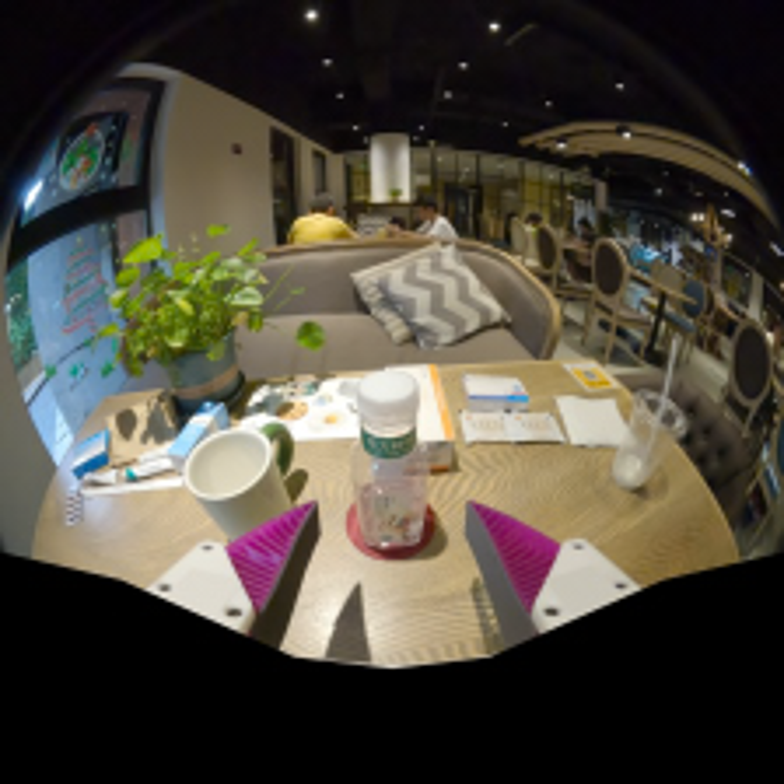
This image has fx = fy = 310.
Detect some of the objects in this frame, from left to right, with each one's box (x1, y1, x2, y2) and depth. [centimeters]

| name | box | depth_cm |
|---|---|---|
| green potted plant | [94, 234, 326, 413] | 32.7 |
| blue and white box | [168, 402, 231, 472] | 36.2 |
| white mug | [182, 424, 294, 539] | 26.4 |
| gray sofa | [238, 238, 560, 378] | 131.4 |
| red round coaster | [346, 504, 434, 560] | 26.9 |
| clear plastic bottle | [350, 371, 430, 550] | 20.6 |
| gray zigzag pillow | [378, 252, 508, 350] | 110.3 |
| blue and white box | [462, 374, 528, 413] | 42.9 |
| wooden chair | [511, 217, 528, 262] | 320.8 |
| wooden chair | [536, 224, 592, 312] | 228.4 |
| white napkin | [556, 396, 626, 448] | 39.9 |
| wooden chair | [581, 238, 654, 364] | 172.1 |

